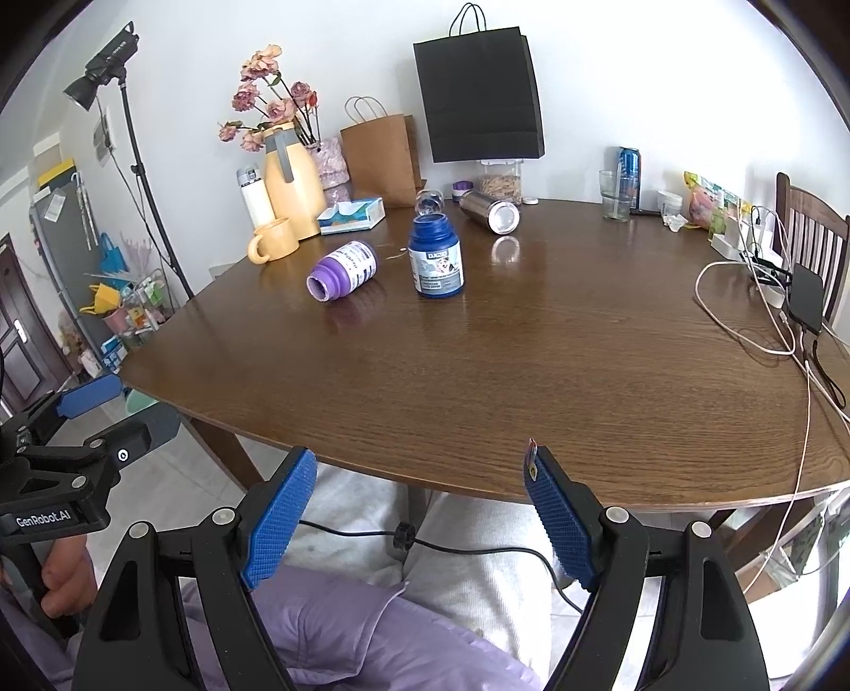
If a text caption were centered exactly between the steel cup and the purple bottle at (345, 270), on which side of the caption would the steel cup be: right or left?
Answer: right
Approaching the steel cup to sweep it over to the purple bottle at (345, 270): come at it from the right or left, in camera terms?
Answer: right
